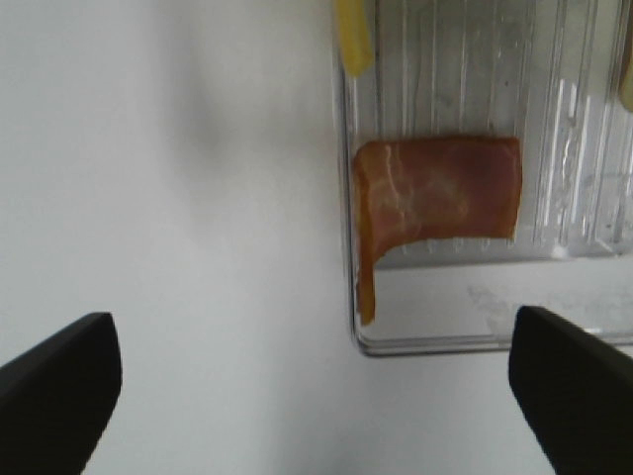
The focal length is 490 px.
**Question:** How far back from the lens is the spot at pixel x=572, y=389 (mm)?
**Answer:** Its depth is about 97 mm.

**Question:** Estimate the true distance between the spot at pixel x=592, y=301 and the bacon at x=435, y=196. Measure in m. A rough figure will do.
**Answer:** Somewhere around 0.09 m.

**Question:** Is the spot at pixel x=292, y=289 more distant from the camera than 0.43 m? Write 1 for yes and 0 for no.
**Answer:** 0

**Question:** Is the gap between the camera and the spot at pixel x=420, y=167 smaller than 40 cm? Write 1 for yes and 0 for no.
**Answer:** 1

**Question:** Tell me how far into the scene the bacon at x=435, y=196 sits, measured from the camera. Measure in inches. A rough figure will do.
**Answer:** The depth is 8 in.

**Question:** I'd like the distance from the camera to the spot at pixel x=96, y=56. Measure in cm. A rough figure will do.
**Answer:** 19 cm from the camera.

